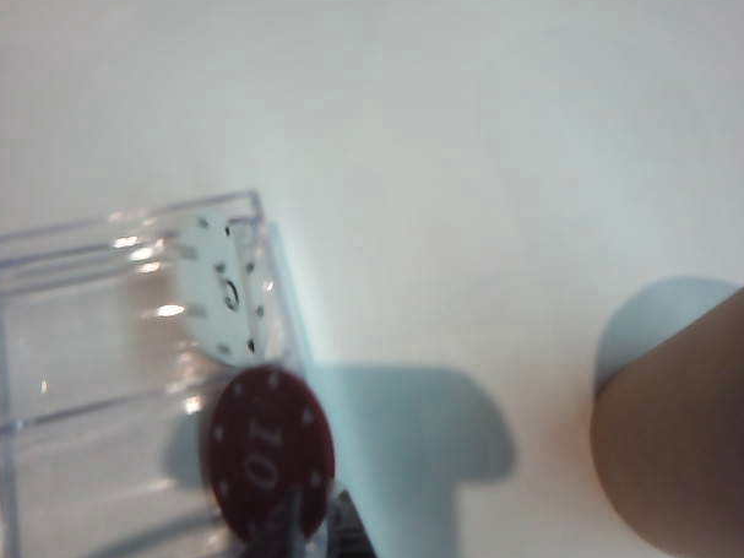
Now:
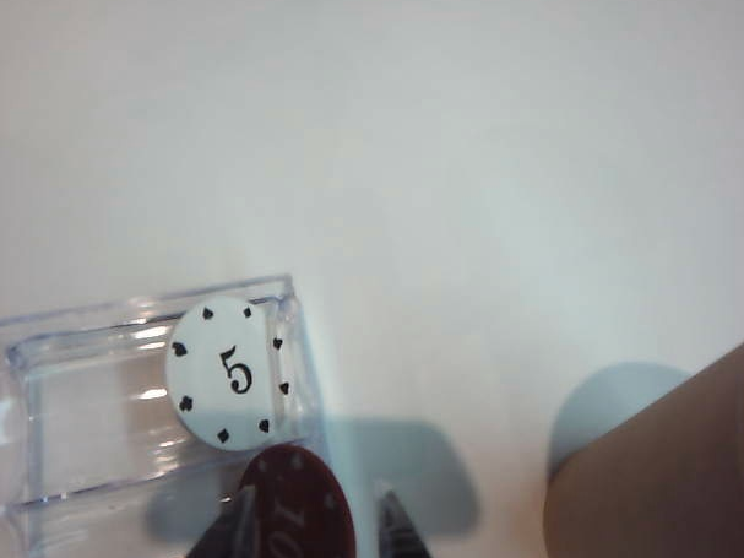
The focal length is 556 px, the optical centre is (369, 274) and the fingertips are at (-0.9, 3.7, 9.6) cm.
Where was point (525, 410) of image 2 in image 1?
[561, 333]
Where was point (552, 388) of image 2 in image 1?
[592, 309]
